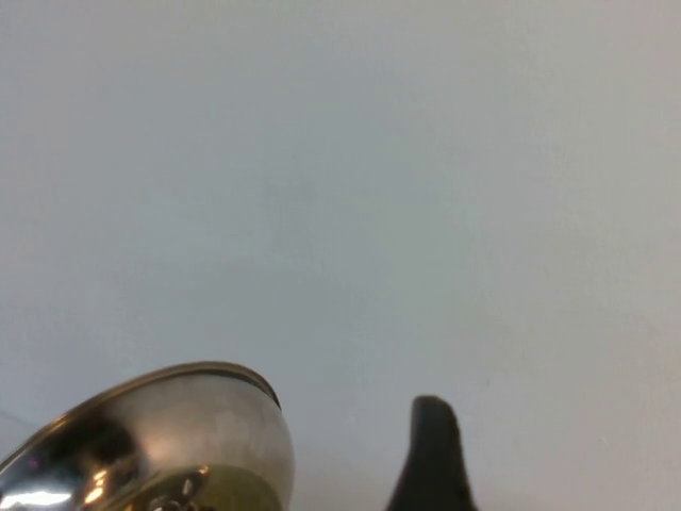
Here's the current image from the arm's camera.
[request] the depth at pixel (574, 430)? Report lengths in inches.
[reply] about 16.0 inches
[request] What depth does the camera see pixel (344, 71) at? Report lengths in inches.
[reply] about 15.9 inches
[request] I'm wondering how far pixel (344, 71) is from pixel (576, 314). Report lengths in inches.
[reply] about 8.0 inches
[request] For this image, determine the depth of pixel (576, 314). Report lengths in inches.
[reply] about 15.1 inches
